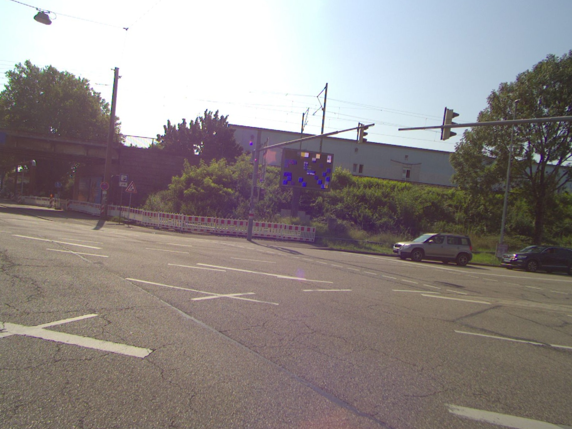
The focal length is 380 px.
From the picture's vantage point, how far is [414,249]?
2039 centimetres

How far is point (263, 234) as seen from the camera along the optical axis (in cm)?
2473

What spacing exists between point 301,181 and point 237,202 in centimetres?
515

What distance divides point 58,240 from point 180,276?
6.15 m

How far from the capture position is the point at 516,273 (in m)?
19.5

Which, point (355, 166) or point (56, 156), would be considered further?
point (355, 166)

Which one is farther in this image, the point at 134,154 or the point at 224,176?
the point at 134,154

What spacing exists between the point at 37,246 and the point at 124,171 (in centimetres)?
2598

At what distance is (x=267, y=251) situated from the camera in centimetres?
1691

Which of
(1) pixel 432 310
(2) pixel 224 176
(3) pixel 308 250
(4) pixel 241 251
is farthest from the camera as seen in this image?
(2) pixel 224 176

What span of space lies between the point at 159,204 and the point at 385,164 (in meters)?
46.0

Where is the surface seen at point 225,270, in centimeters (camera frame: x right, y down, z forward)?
(-164, 144, 1017)

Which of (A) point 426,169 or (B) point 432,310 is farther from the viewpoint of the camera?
(A) point 426,169

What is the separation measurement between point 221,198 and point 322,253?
12.1m

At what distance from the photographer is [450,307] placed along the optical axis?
8572 millimetres

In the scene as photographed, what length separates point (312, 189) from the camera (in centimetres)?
2903

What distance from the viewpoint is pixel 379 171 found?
6540cm

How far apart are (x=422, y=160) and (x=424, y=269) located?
54.3 meters

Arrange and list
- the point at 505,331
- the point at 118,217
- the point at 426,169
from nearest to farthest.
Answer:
the point at 505,331, the point at 118,217, the point at 426,169

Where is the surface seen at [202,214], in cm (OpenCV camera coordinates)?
(-597, 2, 2692)

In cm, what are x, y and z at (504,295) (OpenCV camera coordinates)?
(641, 231, 1143)

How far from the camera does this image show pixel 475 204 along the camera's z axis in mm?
29323

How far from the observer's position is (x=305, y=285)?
9282 millimetres
